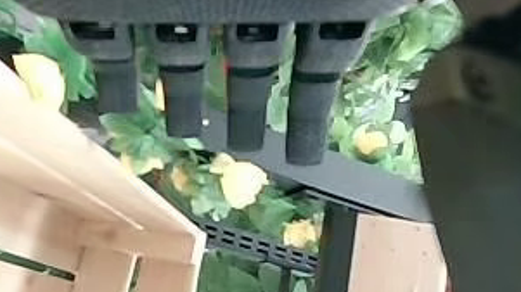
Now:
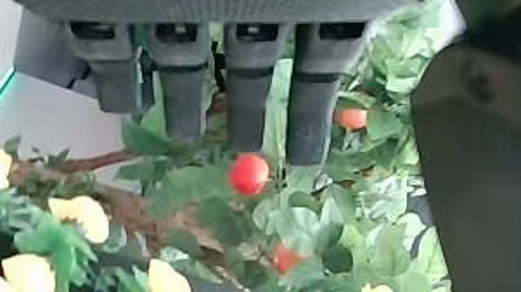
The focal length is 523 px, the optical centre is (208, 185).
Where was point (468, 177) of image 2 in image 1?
on the gripper
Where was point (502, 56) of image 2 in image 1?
on the gripper
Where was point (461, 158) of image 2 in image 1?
on the gripper
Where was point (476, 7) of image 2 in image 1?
on the gripper
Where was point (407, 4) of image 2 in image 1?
on the gripper
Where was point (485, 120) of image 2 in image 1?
on the gripper
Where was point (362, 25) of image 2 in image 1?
on the gripper
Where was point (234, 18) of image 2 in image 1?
on the gripper
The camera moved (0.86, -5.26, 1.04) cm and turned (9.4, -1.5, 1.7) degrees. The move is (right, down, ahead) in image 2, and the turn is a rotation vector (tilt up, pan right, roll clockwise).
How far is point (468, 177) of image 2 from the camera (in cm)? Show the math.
Same point in image 1: it moves with the camera, so can't triangulate
Depth: about 7.3 cm
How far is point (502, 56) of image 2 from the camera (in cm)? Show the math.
Same point in image 1: it moves with the camera, so can't triangulate
Depth: about 6.0 cm
